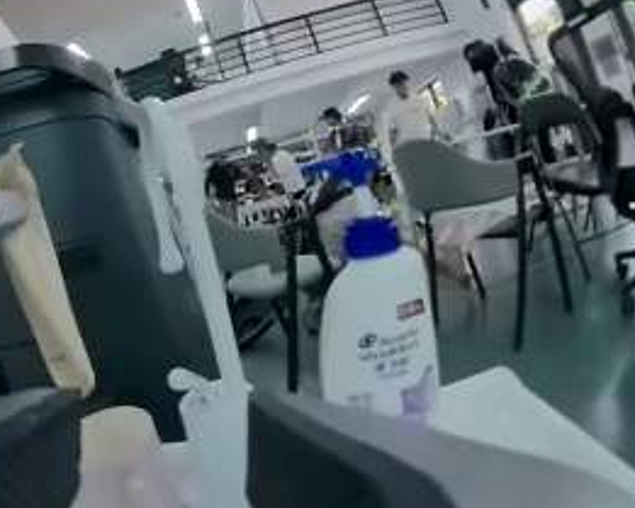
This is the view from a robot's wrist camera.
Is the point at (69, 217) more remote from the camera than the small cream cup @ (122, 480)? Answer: Yes
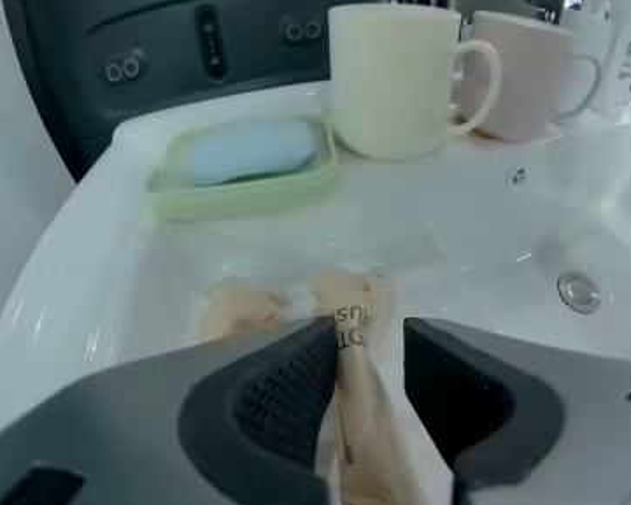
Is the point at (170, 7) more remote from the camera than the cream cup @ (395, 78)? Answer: Yes
